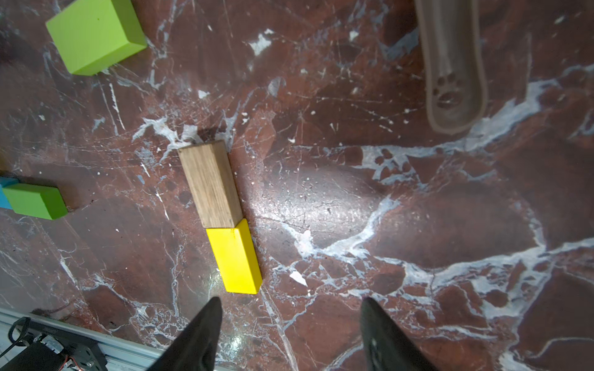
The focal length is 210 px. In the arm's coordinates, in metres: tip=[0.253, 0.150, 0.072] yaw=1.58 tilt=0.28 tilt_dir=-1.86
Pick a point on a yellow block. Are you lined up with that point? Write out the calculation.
Yellow block: at (235, 255)
Where the gripper would land: (316, 225)
Error right in the picture: about -0.060 m
Error up in the picture: about -0.027 m
Picture right, in the arm's axes = (cos(yaw), sin(yaw)) = (cos(1.58), sin(1.58)) = (-0.009, 1.000)
Picture up, in the arm's axes = (-sin(yaw), cos(yaw)) = (-1.000, -0.009)
Move = error right * picture right + error up * picture up = -0.060 * (-0.009, 1.000) + (-0.027) * (-1.000, -0.009) = (0.028, -0.060) m
Goal = tip + move = (0.253, 0.150) + (0.028, -0.060) = (0.281, 0.090) m
Length of the move = sqrt(0.028^2 + (-0.060)^2) = 0.066 m
Lined up (within 0.02 m)? 0.066 >= 0.02, so no
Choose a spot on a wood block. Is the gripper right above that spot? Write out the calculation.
Wood block: at (210, 185)
Where the gripper would land: (316, 225)
Error right in the picture: about -0.075 m
Error up in the picture: about 0.028 m
Picture right, in the arm's axes = (cos(yaw), sin(yaw)) = (cos(1.58), sin(1.58)) = (-0.009, 1.000)
Picture up, in the arm's axes = (-sin(yaw), cos(yaw)) = (-1.000, -0.009)
Move = error right * picture right + error up * picture up = -0.075 * (-0.009, 1.000) + 0.028 * (-1.000, -0.009) = (-0.027, -0.075) m
Goal = tip + move = (0.253, 0.150) + (-0.027, -0.075) = (0.226, 0.075) m
Length of the move = sqrt((-0.027)^2 + (-0.075)^2) = 0.080 m
Lined up (within 0.02 m)? 0.080 >= 0.02, so no
